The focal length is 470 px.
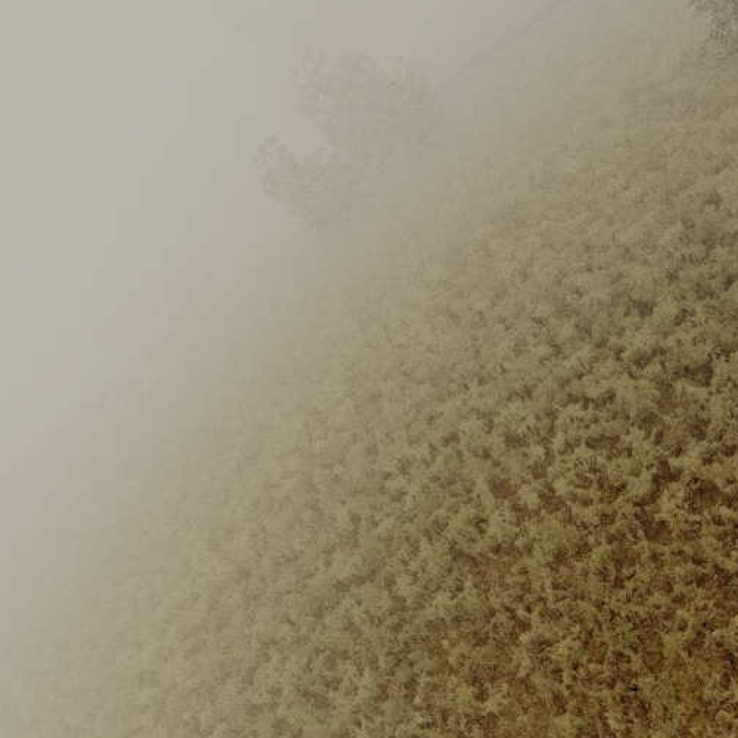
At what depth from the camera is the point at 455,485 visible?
30.7 ft

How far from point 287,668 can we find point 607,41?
82.5 ft

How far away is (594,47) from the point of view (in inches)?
864

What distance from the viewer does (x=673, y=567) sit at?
6182 millimetres

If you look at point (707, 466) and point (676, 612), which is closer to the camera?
point (676, 612)

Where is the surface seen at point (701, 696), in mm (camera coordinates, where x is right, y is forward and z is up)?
(3933, 5081, -3865)

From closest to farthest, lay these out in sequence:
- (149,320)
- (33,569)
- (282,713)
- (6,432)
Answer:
(282,713), (33,569), (149,320), (6,432)

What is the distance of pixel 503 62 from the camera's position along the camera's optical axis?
95.7 feet

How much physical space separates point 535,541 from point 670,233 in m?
7.54

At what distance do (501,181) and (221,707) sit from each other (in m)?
18.5

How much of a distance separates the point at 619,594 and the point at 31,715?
16.4 m

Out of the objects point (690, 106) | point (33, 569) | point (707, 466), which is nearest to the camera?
point (707, 466)

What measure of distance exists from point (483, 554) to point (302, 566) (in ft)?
15.4

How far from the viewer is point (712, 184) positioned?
1086 cm

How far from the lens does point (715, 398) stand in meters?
7.18

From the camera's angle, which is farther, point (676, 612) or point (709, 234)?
point (709, 234)

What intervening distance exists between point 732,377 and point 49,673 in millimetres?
19199

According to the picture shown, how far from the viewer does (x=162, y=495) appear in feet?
57.7

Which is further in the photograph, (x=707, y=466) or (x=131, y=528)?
(x=131, y=528)

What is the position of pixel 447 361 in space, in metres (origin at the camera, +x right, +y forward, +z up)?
(2.13, 12.66, 0.14)

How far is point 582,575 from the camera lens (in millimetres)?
6857

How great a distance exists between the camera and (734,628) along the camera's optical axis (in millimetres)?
5141
